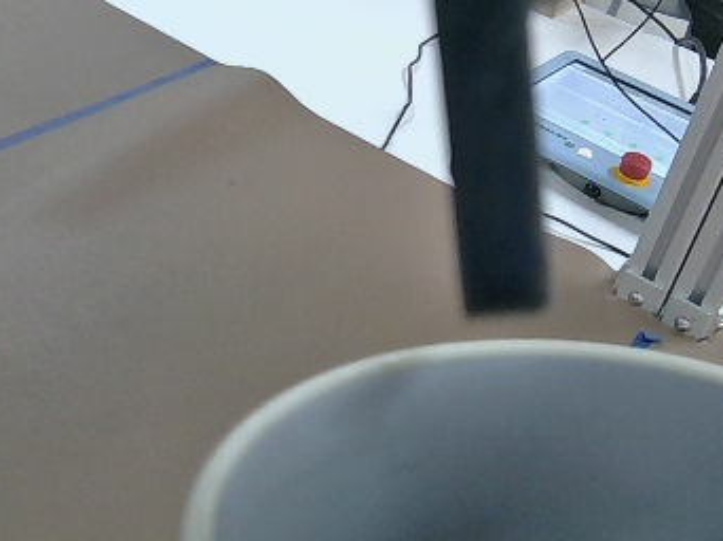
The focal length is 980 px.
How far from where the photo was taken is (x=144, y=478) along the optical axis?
457mm

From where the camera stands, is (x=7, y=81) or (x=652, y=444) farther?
(x=7, y=81)

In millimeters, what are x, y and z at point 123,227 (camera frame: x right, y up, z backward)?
(-141, 26, -597)

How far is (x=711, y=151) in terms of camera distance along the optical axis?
538 mm

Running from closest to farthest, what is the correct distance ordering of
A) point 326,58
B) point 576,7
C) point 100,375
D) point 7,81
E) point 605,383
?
point 605,383, point 100,375, point 7,81, point 326,58, point 576,7

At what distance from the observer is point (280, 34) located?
1.07 m

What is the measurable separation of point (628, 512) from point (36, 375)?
40.7cm

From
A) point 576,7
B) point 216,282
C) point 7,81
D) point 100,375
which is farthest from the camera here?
point 576,7

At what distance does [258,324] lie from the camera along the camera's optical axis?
1.805 feet

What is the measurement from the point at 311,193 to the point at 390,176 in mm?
64

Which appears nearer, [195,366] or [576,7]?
[195,366]

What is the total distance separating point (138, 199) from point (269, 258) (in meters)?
0.09

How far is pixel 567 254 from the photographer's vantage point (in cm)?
64.4

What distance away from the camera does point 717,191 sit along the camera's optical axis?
1.796 ft

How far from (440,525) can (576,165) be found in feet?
2.60

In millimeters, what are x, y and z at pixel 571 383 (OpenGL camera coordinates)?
(29, -16, -135)

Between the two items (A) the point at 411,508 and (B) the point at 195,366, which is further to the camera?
(B) the point at 195,366

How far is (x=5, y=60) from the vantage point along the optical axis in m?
0.72

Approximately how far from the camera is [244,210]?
63.1 centimetres

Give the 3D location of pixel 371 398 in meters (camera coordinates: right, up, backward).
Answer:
(0.001, -0.017, -0.133)

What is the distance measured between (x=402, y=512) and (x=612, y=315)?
488 mm

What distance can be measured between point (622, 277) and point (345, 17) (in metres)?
0.63

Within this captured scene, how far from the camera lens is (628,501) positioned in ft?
0.46
